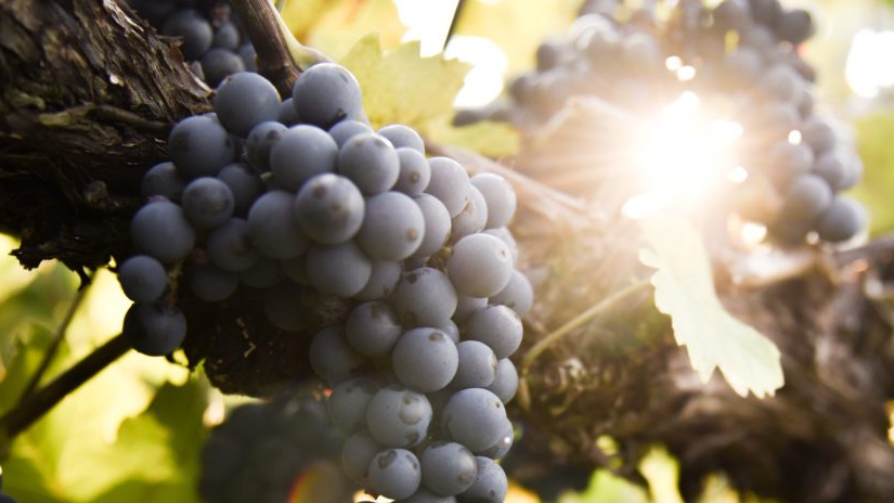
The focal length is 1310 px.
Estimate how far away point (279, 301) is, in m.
0.266
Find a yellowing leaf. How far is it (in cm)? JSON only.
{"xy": [705, 311], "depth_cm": 32.0}
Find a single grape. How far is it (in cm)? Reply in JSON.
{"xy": [326, 95], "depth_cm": 25.7}
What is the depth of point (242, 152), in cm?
26.0
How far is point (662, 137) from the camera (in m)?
0.380
